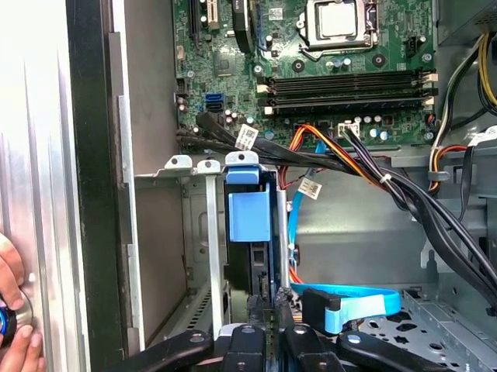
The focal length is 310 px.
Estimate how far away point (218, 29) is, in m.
0.30
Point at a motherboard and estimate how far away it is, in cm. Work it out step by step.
Location: (276, 66)
Opposite edges: (176, 73), (435, 73)
Span in the image = 435 - 176 = 259 px
True span ~ 24.2 cm
Distance from the camera = focal length * true span / span in the image = 310 * 24.2 / 259 = 29.0 cm
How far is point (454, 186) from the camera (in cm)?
24.7
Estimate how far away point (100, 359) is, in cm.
15.6
